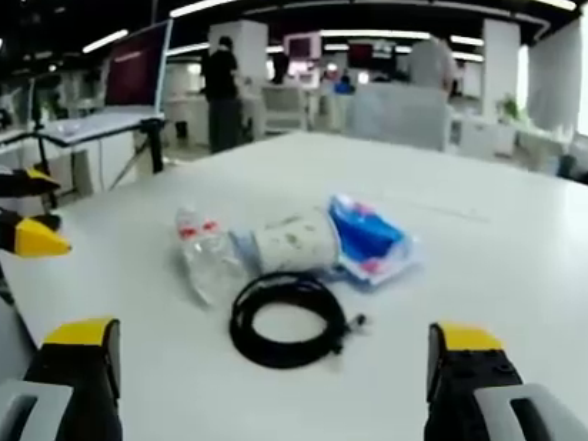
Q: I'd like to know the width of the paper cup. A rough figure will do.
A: 6 cm.
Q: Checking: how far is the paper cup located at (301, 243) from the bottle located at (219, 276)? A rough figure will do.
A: 9 cm.
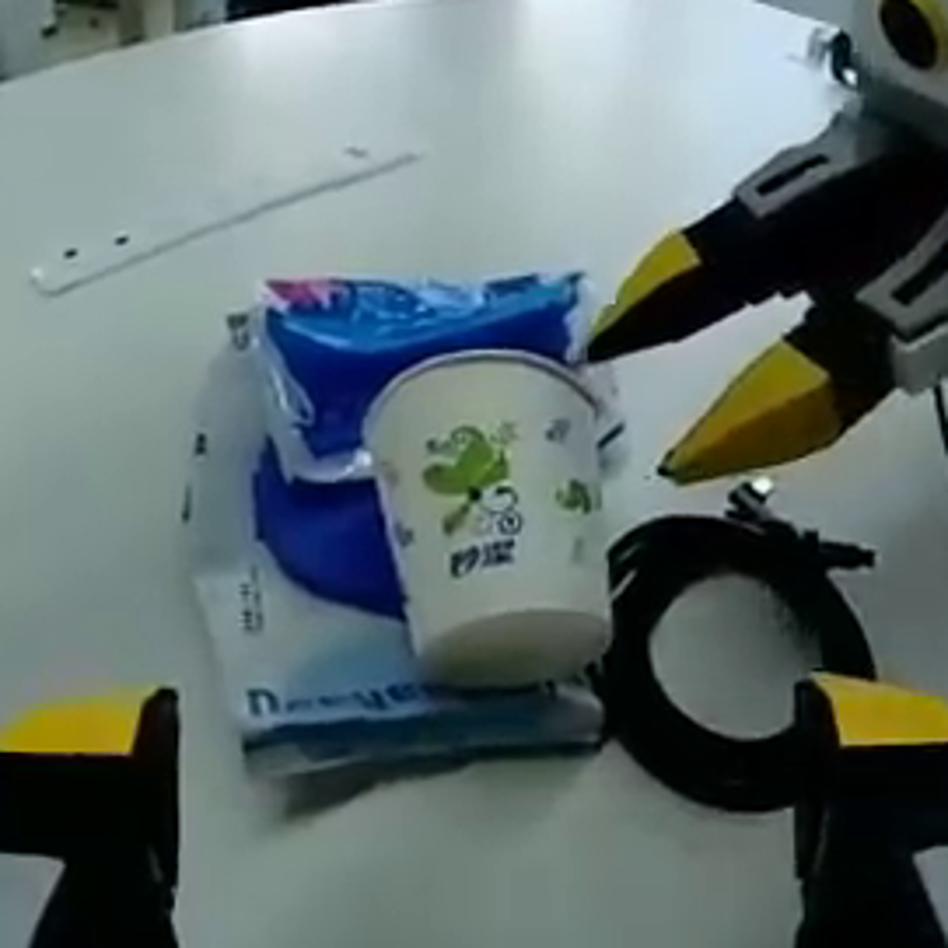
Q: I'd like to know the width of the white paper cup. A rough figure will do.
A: 6 cm.
